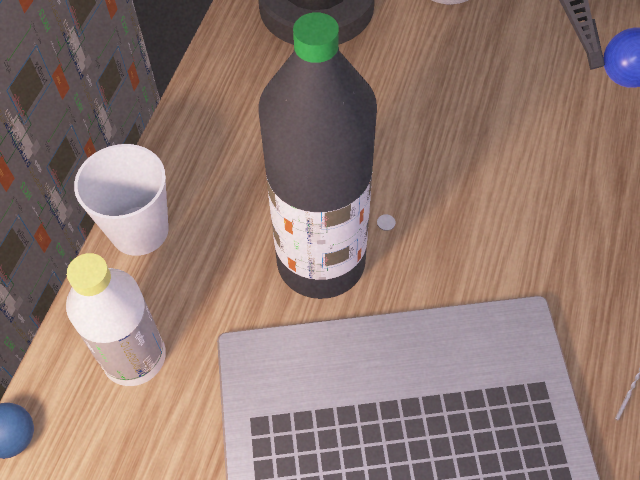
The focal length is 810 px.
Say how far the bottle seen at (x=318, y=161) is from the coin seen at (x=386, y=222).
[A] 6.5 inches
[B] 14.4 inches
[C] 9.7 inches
C

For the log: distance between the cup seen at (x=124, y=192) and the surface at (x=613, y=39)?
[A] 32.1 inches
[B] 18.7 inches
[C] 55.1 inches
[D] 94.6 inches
B

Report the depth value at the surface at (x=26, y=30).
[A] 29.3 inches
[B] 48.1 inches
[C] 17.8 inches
B

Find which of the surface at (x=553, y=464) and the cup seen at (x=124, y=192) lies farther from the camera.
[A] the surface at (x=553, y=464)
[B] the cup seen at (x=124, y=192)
B

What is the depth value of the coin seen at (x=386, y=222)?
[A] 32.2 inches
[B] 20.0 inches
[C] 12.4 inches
A

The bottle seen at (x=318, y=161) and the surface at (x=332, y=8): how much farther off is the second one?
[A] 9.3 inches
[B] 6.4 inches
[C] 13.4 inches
C

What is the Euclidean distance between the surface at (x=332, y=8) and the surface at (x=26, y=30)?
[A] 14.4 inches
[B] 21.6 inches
B

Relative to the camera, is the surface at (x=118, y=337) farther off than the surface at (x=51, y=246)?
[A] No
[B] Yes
A

